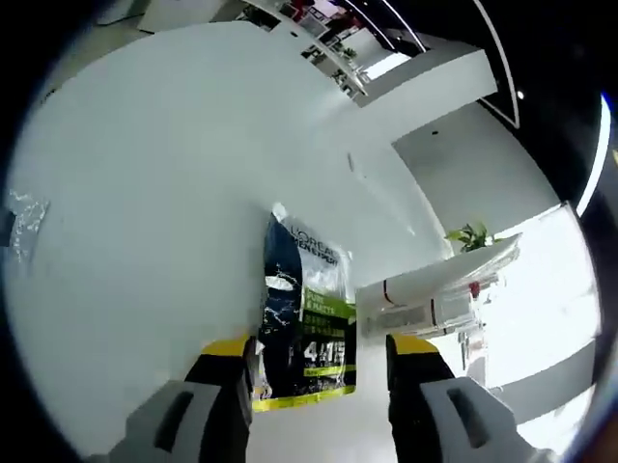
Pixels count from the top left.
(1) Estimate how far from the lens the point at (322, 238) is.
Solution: About 0.216 m.
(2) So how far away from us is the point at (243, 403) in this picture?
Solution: About 0.064 m.
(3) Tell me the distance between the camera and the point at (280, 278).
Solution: About 0.149 m.
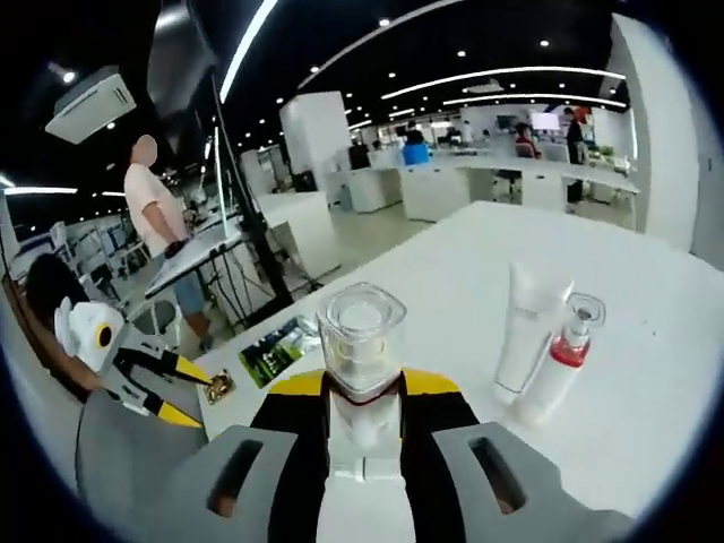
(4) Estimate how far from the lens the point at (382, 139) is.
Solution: About 5.192 m.
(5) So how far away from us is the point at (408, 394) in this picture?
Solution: About 0.081 m.
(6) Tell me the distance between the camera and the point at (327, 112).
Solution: About 3.959 m.
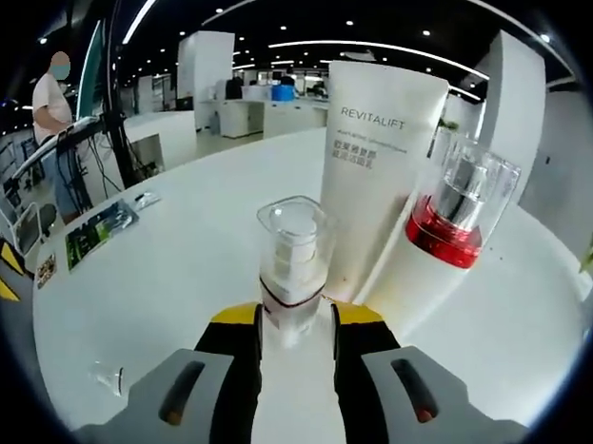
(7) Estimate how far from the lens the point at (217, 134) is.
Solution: About 3.529 m.
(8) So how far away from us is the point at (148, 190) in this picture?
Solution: About 0.320 m.
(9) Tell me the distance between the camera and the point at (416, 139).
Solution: About 0.068 m.
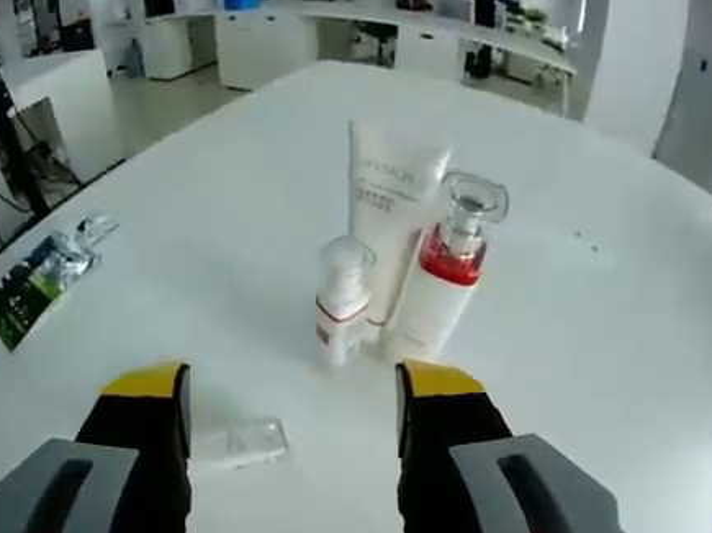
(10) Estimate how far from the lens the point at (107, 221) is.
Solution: About 0.354 m.
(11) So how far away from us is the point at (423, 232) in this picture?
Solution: About 0.197 m.
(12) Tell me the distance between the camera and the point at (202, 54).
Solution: About 2.956 m.
